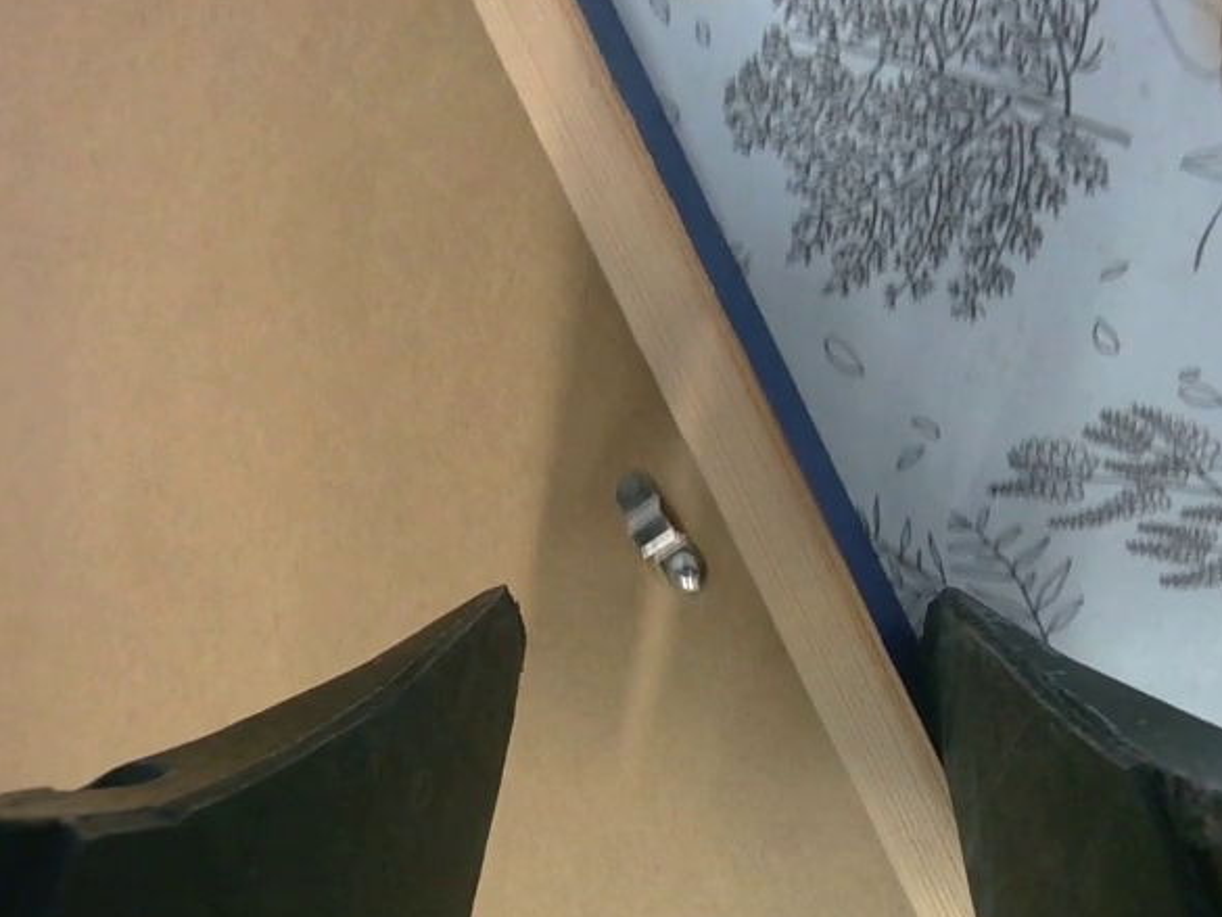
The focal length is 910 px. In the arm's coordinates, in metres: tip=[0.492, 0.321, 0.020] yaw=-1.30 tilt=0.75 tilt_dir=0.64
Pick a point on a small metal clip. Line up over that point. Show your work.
Small metal clip: pixel (659, 535)
Spot straight below the gripper: (738, 594)
Error right in the image ≈ -0.013 m
Error up in the image ≈ 0.011 m
Image right, in the arm's axes = (cos(yaw), sin(yaw)) = (cos(-1.30), sin(-1.30)) = (0.267, -0.964)
Image up, in the arm's axes = (-sin(yaw), cos(yaw)) = (0.964, 0.267)
Move = error right × image right + error up × image up = -0.013 × (0.267, -0.964) + 0.011 × (0.964, 0.267) = (0.007, 0.015) m
Target = tip + move = (0.492, 0.321) + (0.007, 0.015) = (0.499, 0.336) m
Distance to move = √(0.007² + 0.015²) = 0.017 m
Lined up before the move (within 0.02 m)? 0.017 < 0.02, so yes
